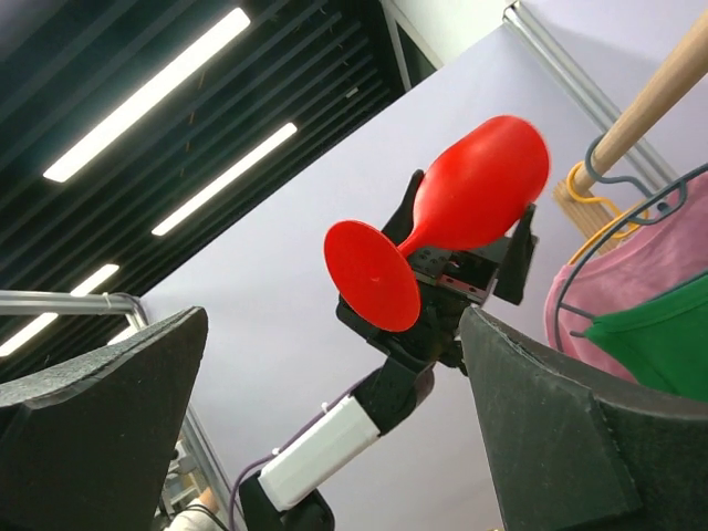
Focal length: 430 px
<question>How far off is the point at (x=572, y=285) from whoever took this picture in m? Number only.</question>
<answer>0.599</answer>
<question>How far off is the point at (x=342, y=106) from whoever took this picture in m? Number only.</question>
<answer>2.894</answer>
<question>How far off is the point at (x=63, y=506) from whoever took this picture in m? Number only.</question>
<answer>0.077</answer>
<question>How far off is the point at (x=644, y=228) from whoever took this picture in m? Number only.</question>
<answer>0.529</answer>
